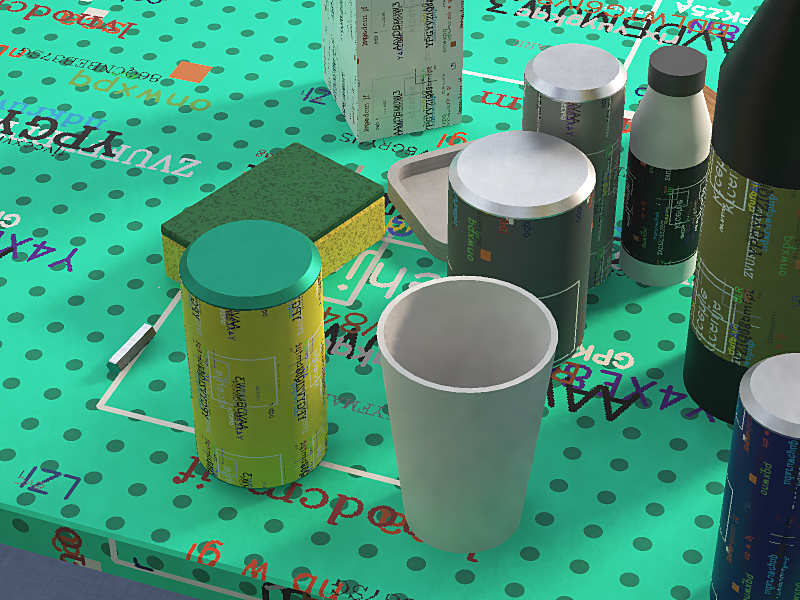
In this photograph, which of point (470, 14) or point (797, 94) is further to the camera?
point (470, 14)

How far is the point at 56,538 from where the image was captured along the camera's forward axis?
0.922 metres

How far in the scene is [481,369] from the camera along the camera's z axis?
901 mm

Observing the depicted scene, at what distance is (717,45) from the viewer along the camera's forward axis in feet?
4.091

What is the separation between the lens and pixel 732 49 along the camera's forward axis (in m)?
0.871

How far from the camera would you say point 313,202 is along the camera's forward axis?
1053mm

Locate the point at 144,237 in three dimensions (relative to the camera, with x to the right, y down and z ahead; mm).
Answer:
(-147, -36, 1088)

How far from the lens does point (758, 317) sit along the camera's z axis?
3.005 ft

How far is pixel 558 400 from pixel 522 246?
9.2cm

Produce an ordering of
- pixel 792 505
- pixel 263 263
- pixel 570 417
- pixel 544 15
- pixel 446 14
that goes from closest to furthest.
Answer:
pixel 792 505 < pixel 263 263 < pixel 570 417 < pixel 446 14 < pixel 544 15

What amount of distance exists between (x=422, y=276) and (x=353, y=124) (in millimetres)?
147

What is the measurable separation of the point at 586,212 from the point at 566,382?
9.8cm

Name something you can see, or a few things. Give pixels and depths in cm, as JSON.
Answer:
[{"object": "can", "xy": [256, 352], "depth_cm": 86.8}, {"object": "cup", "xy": [465, 429], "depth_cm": 83.2}]

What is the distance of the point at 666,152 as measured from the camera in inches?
39.14

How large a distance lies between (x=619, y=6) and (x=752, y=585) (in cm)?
56.2

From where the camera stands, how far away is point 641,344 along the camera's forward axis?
101.3cm

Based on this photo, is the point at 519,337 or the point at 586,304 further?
the point at 586,304

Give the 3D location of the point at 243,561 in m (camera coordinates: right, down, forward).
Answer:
(-0.074, 0.123, 0.892)
